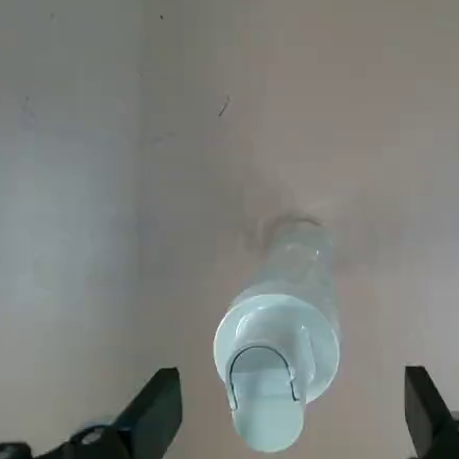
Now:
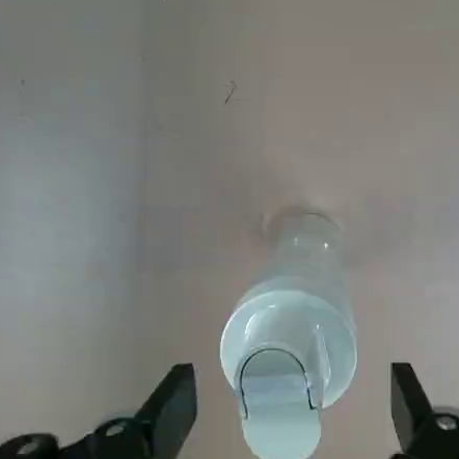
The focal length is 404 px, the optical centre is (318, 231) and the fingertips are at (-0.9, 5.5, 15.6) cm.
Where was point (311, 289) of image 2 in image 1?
[297, 292]
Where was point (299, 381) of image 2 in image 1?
[283, 375]
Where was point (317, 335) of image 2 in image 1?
[301, 334]
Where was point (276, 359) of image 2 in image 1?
[262, 356]
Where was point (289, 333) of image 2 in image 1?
[274, 332]
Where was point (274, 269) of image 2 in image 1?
[265, 274]
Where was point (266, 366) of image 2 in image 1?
[253, 361]
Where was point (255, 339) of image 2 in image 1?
[244, 337]
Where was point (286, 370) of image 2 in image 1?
[272, 365]
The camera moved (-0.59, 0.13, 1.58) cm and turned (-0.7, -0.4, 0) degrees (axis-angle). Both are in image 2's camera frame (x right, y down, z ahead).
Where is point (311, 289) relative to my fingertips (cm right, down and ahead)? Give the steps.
Same point in image 1: (297, 292)
Lens distortion: small
With the camera's turn undone = (297, 292) rotated by (0.7, 0.4, 0) degrees = (300, 287)
Disparity in x = 300 − 311 = -11 px
Pixels from centre = 300 − 318 = -18 px
Depth = (focal length × move right − pixels from centre × move ahead) / disparity = (404 × (-0.59) − (-18) × 1.58) / (-11) = (-238.36 − (-28.44)) / (-11) = -209.92 / (-11) = 19.1 cm
Right of the camera = (x − centre x) × depth / focal length = (311 − 318) × 19.1 / 404 = -0.3 cm
Down from the camera = (y − centre y) × depth / focal length = (289 − 231) × 19.1 / 404 = 2.7 cm
Offset = (right, down, depth) − fingertips = (-0.3, 2.7, 19.1) − (-0.9, 5.5, 15.6) = (0.6, -2.8, 3.5) cm
Between the fingers? no
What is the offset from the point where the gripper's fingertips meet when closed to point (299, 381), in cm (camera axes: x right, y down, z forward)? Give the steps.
Same point in image 1: (283, 375)
Lens distortion: small
With the camera's turn undone = (283, 375) rotated by (0.7, 0.4, 0) degrees = (286, 369)
Disparity in x = 286 − 299 = -13 px
Pixels from centre = 286 − 318 = -32 px
Depth = (focal length × move right − pixels from centre × move ahead) / disparity = (404 × (-0.59) − (-32) × 1.58) / (-13) = (-238.36 − (-50.56)) / (-13) = -187.8 / (-13) = 14.4 cm
Right of the camera = (x − centre x) × depth / focal length = (299 − 318) × 14.4 / 404 = -0.7 cm
Down from the camera = (y − centre y) × depth / focal length = (381 − 231) × 14.4 / 404 = 5.3 cm
Offset = (right, down, depth) − fingertips = (-0.7, 5.3, 14.4) − (-0.9, 5.5, 15.6) = (0.2, -0.2, -1.2) cm
Between the fingers? yes
